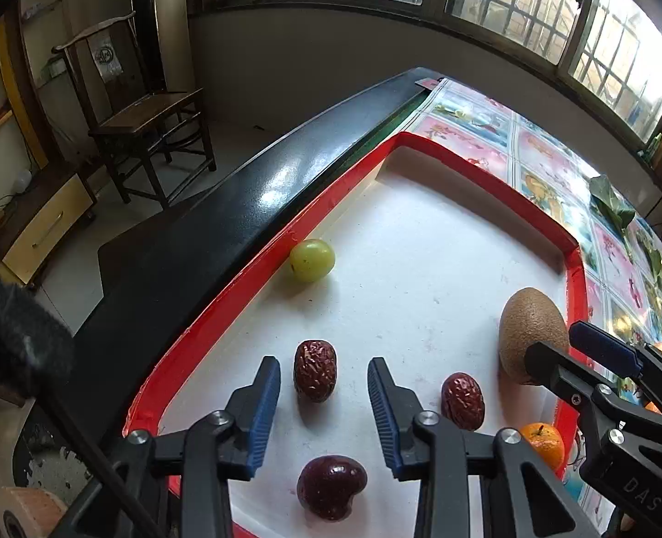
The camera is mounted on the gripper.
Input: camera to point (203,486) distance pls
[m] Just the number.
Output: 0.046
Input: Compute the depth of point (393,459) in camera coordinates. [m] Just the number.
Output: 0.064
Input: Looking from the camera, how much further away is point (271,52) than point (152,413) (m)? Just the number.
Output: 1.030
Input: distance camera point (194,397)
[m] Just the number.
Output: 0.121
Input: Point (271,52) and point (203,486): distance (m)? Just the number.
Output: 1.623
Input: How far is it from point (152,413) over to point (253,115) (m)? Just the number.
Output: 1.751
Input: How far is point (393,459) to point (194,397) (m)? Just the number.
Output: 0.105
